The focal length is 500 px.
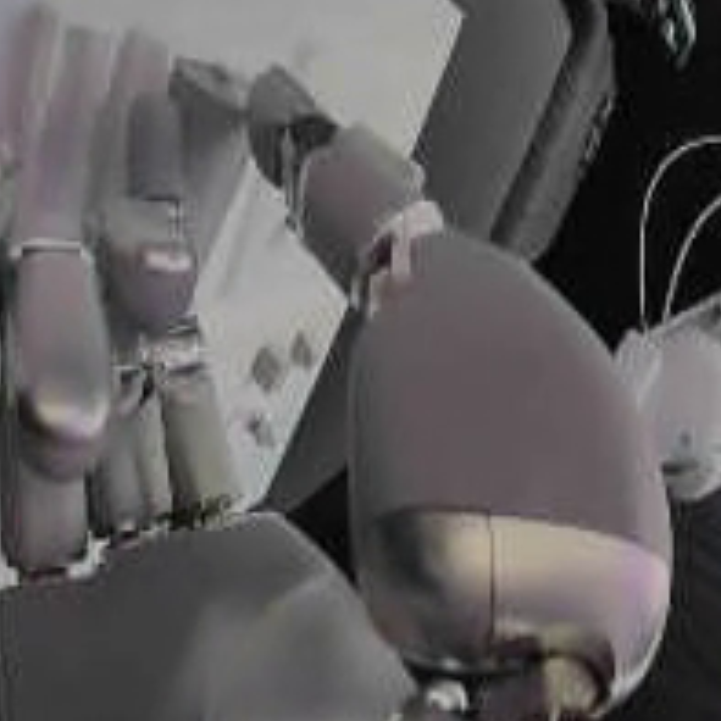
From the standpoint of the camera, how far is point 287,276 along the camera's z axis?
27.5cm

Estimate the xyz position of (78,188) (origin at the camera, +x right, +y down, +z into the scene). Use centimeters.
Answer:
(-9.0, -4.3, 13.5)

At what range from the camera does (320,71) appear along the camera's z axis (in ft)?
0.690

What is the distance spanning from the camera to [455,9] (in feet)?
0.988

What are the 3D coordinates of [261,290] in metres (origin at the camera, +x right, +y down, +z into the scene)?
(-0.053, -0.030, 0.261)

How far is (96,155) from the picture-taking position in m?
0.134

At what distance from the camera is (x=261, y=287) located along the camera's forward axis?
25.7 centimetres

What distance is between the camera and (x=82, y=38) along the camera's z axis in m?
0.109

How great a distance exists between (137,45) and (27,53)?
0.037m

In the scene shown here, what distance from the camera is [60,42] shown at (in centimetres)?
10.4

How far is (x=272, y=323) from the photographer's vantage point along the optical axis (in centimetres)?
29.3

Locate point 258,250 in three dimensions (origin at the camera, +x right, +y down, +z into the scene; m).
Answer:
(-0.050, -0.043, 0.234)

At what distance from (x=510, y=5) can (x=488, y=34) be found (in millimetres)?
46

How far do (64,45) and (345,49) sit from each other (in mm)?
147

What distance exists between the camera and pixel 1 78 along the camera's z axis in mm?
99
